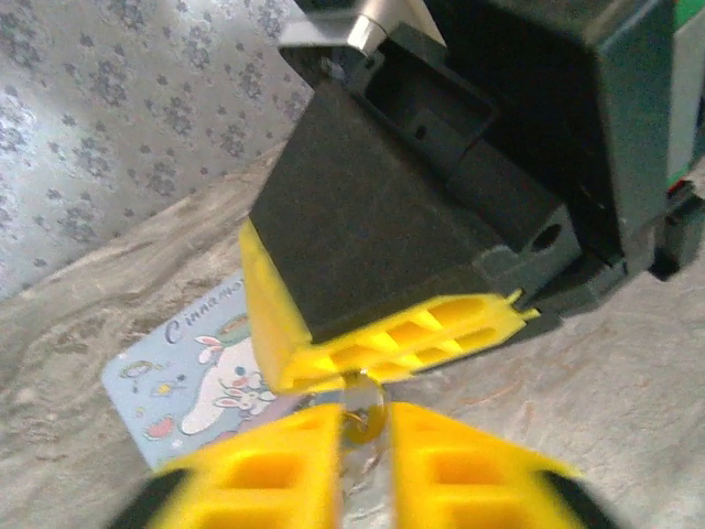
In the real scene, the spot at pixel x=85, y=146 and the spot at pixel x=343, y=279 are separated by 54.8 cm, point to point.
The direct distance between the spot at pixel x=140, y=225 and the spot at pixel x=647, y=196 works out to 60.2 cm.
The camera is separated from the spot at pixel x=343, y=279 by 7.6 cm.
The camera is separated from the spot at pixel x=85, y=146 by 50.0 cm.
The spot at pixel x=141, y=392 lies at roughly 28.2 cm from the camera.
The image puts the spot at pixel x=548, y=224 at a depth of 6.5 cm.
